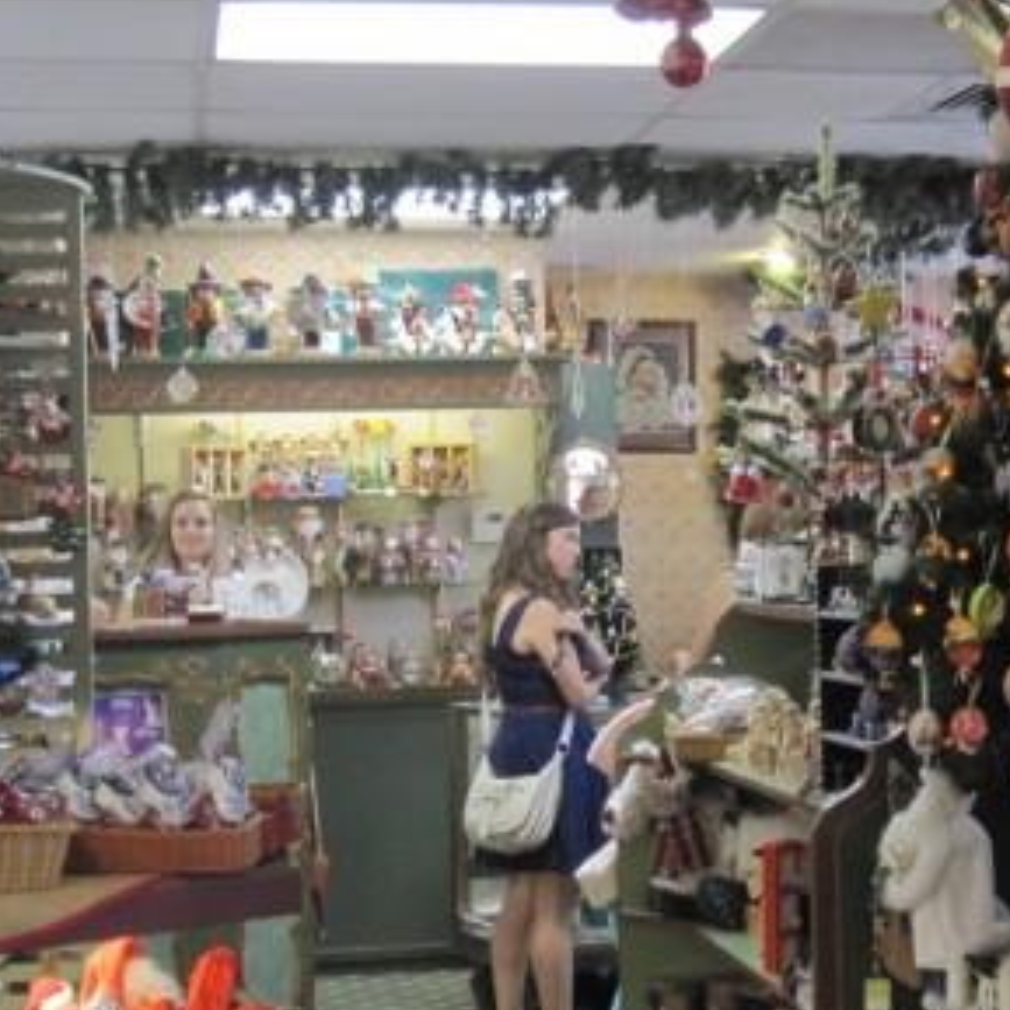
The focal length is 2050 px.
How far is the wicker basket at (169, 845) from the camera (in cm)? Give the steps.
Edges: (73, 854), (265, 843)
Physical size ≈ 27.0 cm
Size in the image = √((265 − 73)² + (854 − 843)²) = 192 px
Depth = focal length × physical size ÷ size in the image = 2050 × 27.0 ÷ 192 = 288.3 cm
